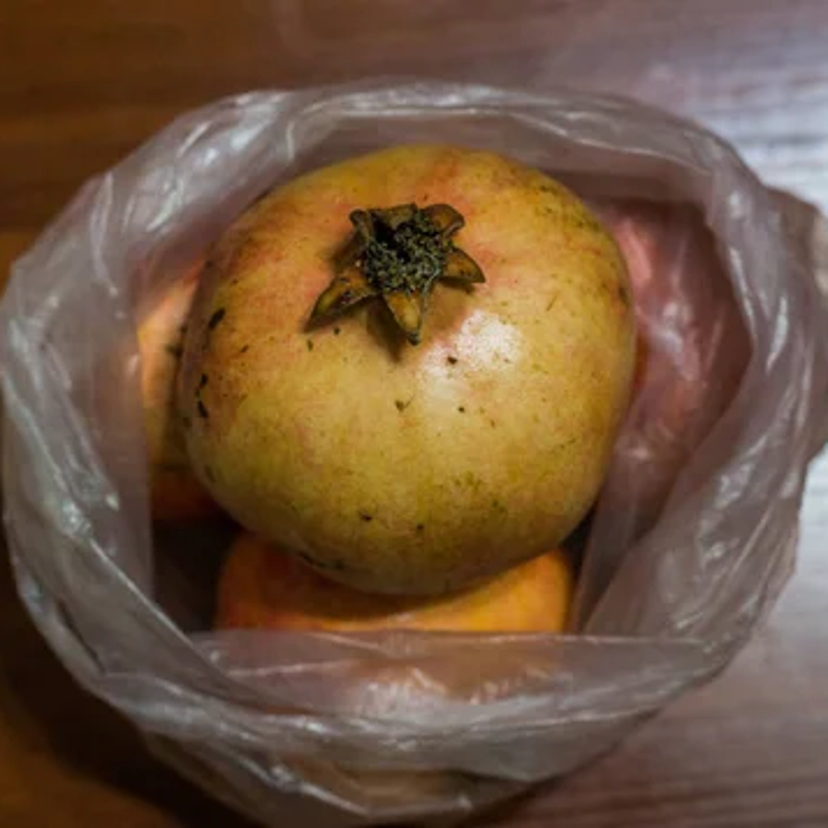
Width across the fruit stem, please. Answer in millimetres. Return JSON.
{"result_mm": 32}
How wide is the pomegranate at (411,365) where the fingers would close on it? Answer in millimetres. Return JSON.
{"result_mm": 91}
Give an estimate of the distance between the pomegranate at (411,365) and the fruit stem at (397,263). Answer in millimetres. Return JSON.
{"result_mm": 22}
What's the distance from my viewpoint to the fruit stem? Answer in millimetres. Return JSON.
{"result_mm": 361}
